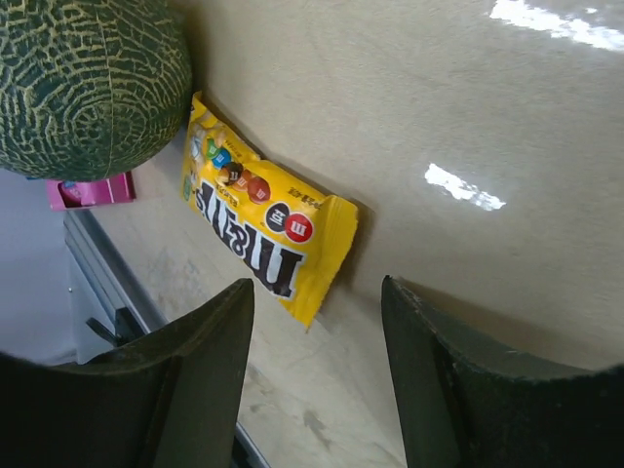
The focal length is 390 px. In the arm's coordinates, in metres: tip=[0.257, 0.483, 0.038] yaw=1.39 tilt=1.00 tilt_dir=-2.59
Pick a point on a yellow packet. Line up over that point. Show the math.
Yellow packet: at (291, 233)
Spot straight below the gripper: (352, 275)
Gap right in the picture ≈ -0.017 m
Gap up in the picture ≈ 0.018 m
Picture right, in the arm's axes = (cos(yaw), sin(yaw)) = (cos(1.39), sin(1.39)) = (0.180, 0.984)
Picture up, in the arm's axes = (-sin(yaw), cos(yaw)) = (-0.984, 0.180)
Move = gap right * picture right + gap up * picture up = -0.017 * (0.180, 0.984) + 0.018 * (-0.984, 0.180) = (-0.021, -0.013) m
Goal = tip + move = (0.257, 0.483) + (-0.021, -0.013) = (0.236, 0.470) m
Distance to move = sqrt((-0.021)^2 + (-0.013)^2) = 0.025 m
Lined up already (within 0.02 m)? 0.025 >= 0.02, so no
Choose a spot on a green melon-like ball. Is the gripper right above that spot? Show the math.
Green melon-like ball: at (96, 70)
Spot straight below the gripper: (352, 275)
Gap right in the picture ≈ -0.078 m
Gap up in the picture ≈ 0.084 m
Picture right, in the arm's axes = (cos(yaw), sin(yaw)) = (cos(1.39), sin(1.39)) = (0.180, 0.984)
Picture up, in the arm's axes = (-sin(yaw), cos(yaw)) = (-0.984, 0.180)
Move = gap right * picture right + gap up * picture up = -0.078 * (0.180, 0.984) + 0.084 * (-0.984, 0.180) = (-0.097, -0.062) m
Goal = tip + move = (0.257, 0.483) + (-0.097, -0.062) = (0.160, 0.421) m
Distance to move = sqrt((-0.097)^2 + (-0.062)^2) = 0.115 m
Lined up (within 0.02 m)? 0.115 >= 0.02, so no
